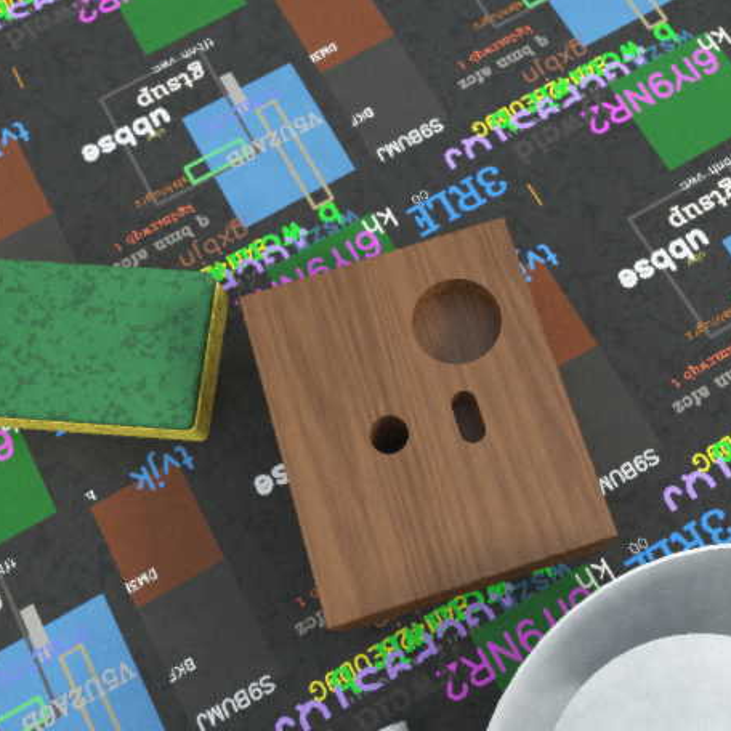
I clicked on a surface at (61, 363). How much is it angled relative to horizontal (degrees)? Approx. 0°
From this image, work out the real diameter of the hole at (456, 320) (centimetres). Approx. 3.0 cm
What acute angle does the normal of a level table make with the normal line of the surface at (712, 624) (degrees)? Approx. 59°
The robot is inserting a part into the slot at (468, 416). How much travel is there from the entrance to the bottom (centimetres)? Approx. 1.7 cm
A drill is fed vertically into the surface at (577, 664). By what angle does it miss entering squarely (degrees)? Approx. 62°
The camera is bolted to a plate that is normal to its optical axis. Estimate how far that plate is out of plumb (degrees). Approx. 73°
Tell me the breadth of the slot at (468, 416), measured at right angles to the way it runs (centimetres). Approx. 0.9 cm
